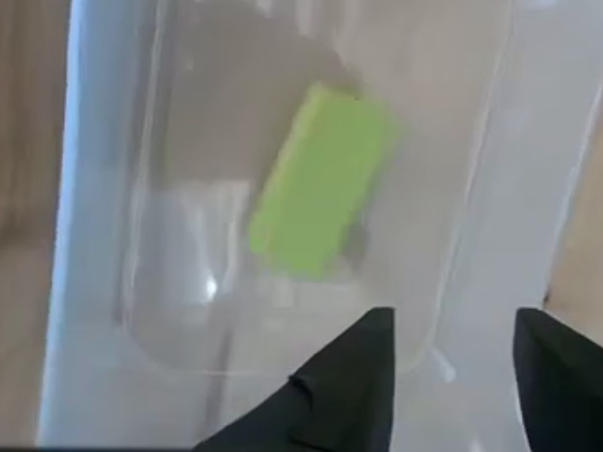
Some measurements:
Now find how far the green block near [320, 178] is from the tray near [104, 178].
70 millimetres
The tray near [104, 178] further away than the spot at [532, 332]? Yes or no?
Yes
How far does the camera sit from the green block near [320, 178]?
211 millimetres
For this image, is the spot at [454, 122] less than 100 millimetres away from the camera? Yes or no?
No
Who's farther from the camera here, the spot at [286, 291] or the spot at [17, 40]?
The spot at [286, 291]
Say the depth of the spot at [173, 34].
191 millimetres
